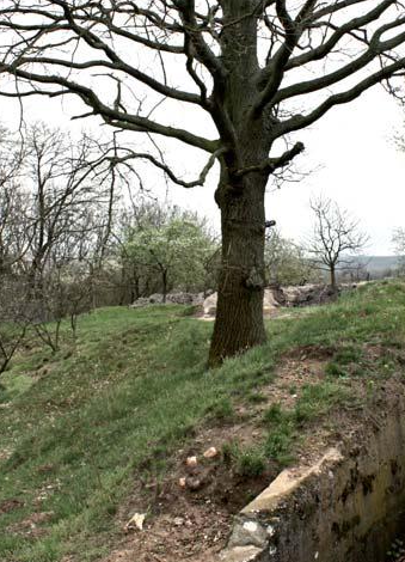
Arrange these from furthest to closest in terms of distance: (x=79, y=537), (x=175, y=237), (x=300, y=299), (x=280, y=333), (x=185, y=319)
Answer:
(x=175, y=237) → (x=300, y=299) → (x=185, y=319) → (x=280, y=333) → (x=79, y=537)

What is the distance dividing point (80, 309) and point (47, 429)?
1879 cm

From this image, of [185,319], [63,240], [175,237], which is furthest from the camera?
[175,237]

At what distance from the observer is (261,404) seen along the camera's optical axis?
325 inches

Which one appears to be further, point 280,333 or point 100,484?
point 280,333

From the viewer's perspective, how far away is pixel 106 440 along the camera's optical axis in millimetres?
10740

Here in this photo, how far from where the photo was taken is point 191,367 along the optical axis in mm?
12647

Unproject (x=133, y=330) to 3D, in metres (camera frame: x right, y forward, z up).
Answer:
(-1.68, 17.60, -1.20)

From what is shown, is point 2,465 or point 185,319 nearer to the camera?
point 2,465

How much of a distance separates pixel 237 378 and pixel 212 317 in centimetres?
1184

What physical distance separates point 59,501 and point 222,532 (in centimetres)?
277

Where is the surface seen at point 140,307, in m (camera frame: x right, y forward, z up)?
(-2.77, 32.22, -1.18)

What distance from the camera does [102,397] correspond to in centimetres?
1334

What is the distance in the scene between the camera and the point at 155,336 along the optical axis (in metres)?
16.8

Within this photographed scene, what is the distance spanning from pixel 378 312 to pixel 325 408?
284cm

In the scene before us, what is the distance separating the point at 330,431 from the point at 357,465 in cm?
44

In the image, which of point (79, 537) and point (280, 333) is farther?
point (280, 333)

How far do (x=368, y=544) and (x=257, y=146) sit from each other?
236 inches

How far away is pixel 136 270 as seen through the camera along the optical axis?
46.9 meters

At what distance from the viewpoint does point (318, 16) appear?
34.3ft

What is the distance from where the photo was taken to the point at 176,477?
7.51 meters

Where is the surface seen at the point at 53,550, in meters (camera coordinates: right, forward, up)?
(-1.44, 7.16, -2.61)

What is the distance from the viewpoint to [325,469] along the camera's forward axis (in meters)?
6.91
